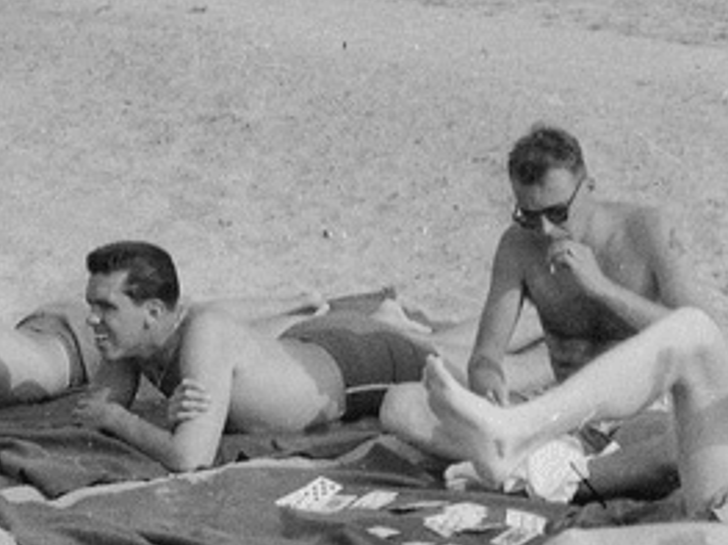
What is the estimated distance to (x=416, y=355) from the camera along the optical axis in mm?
6266

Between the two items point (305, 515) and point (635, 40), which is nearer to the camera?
point (305, 515)

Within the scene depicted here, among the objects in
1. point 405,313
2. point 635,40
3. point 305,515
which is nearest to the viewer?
point 305,515

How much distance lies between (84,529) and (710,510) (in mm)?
1809

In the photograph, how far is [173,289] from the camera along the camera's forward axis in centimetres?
549

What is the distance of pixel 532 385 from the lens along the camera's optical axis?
608cm

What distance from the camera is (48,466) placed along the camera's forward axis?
5461mm

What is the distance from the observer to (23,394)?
6.17m

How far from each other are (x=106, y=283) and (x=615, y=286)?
5.20ft

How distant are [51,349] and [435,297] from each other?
2152mm

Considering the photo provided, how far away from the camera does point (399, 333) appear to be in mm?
6326

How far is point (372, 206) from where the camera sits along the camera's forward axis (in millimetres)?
9151

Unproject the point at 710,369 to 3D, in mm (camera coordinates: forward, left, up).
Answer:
(4596, -943, -263)

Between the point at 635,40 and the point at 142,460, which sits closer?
the point at 142,460

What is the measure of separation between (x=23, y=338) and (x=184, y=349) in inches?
38.7

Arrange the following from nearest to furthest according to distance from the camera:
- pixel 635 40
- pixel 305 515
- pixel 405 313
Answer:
pixel 305 515, pixel 405 313, pixel 635 40

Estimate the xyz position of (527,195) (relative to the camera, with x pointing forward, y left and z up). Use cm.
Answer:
(538, -51, 24)

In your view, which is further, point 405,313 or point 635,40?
point 635,40

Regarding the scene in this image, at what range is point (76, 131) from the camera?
35.4 ft

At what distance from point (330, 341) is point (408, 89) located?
5.02 metres

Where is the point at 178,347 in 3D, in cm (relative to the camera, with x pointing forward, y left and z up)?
(555, 59, -24)

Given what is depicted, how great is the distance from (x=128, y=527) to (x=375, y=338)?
150cm

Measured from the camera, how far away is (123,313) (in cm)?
544
